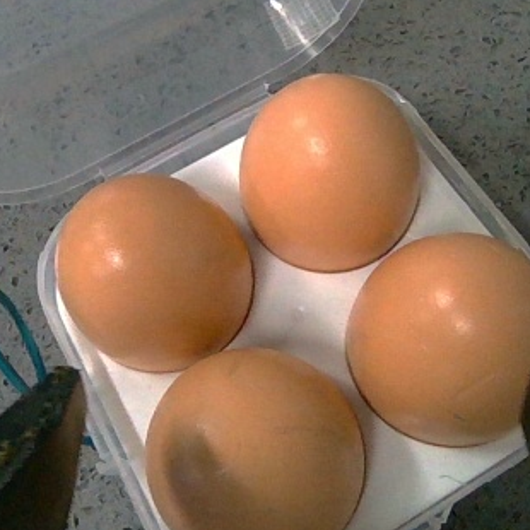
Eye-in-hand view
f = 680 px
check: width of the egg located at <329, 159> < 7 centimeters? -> Yes.
